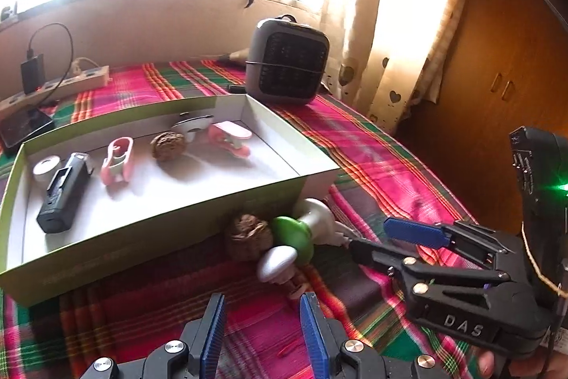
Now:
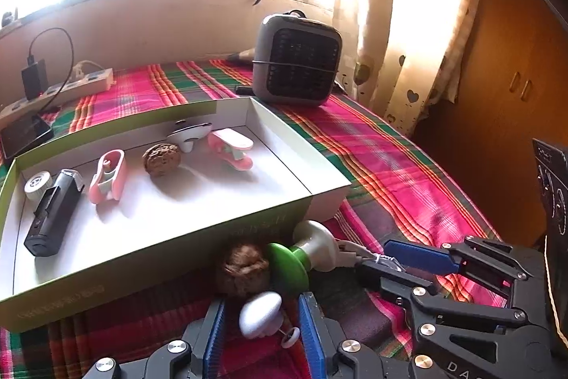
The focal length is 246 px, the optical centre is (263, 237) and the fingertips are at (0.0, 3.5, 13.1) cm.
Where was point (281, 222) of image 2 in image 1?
[279, 199]
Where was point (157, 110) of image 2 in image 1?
[160, 103]
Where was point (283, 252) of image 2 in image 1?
[286, 220]
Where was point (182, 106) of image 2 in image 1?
[185, 100]
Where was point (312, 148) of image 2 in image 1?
[304, 138]
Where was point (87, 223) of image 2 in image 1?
[96, 203]
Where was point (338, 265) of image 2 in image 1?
[329, 242]
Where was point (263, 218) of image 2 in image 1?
[264, 193]
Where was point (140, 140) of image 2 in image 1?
[146, 129]
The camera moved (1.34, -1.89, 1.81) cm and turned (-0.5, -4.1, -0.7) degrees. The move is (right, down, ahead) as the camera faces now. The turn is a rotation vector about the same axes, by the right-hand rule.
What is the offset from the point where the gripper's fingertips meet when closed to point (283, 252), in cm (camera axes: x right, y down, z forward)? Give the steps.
Same point in image 1: (286, 220)
Lens distortion: small
Corrected for the turn = (286, 220) rotated by (0.5, 4.1, 0.7) degrees = (304, 218)
Parallax in y = 218 - 252 = -34 px
Pixels from centre = 218 - 237 = -19 px
Depth = (focal length * move down - pixels from centre * move ahead) / parallax = (246 * (-1.89) - (-19) * 1.81) / (-34) = (-464.94 - (-34.39)) / (-34) = -430.55 / (-34) = 12.7 cm
Right of the camera = (x - centre x) * depth / focal length = (283 - 263) * 12.7 / 246 = 1.0 cm
Down from the camera = (y - centre y) * depth / focal length = (252 - 237) * 12.7 / 246 = 0.8 cm
From the fingertips = (right, down, depth) - fingertips = (1.0, 0.8, 12.7) - (0.0, 3.5, 13.1) = (1.0, -2.7, -0.4) cm
Would closing now pinch that exact spot? no
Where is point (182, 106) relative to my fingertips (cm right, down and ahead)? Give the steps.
Same point in image 1: (185, 100)
Lens distortion: noticeable, but triangulation still works here
Corrected for the turn = (185, 100) rotated by (0.5, 4.1, 0.7) degrees = (205, 99)
Parallax in x = 205 - 182 = 23 px
Pixels from centre = 205 - 263 = -58 px
Depth = (focal length * move right - pixels from centre * move ahead) / parallax = (246 * 1.34 - (-58) * 1.81) / 23 = (329.64 - (-104.98)) / 23 = 434.62 / 23 = 18.9 cm
Right of the camera ~ -7.2 cm
Down from the camera ~ -11.7 cm
From the fingertips = (right, down, depth) - fingertips = (-7.2, -11.7, 18.9) - (0.0, 3.5, 13.1) = (-7.2, -15.2, 5.8) cm
Would closing now pinch that exact spot? no
